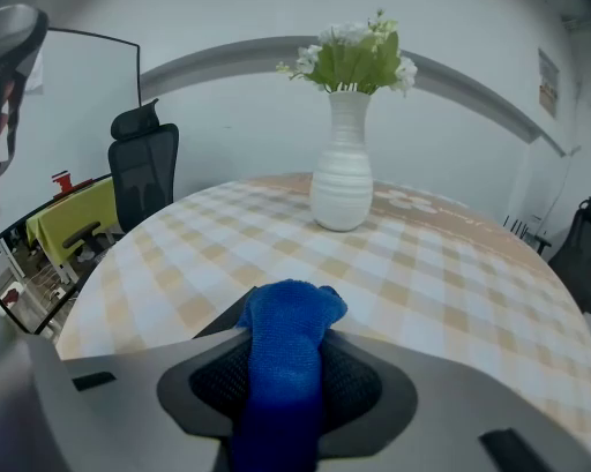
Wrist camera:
> Which one is less deep in the scene, point [169, 305] or point [141, 203]?
point [169, 305]
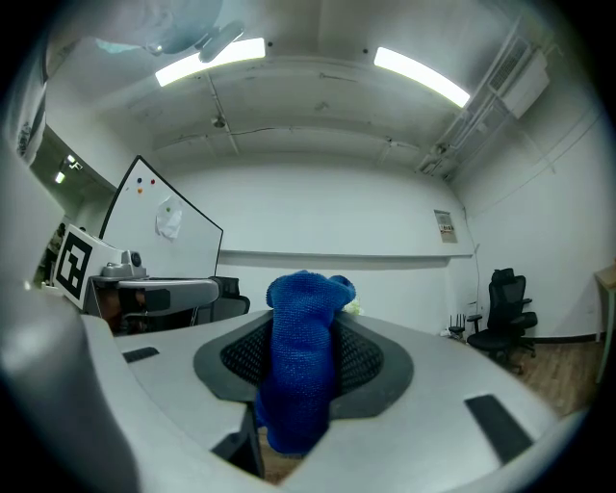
> Which one is less deep in the scene, the cloth at pixel [300, 366] or point [381, 299]?
cloth at pixel [300, 366]
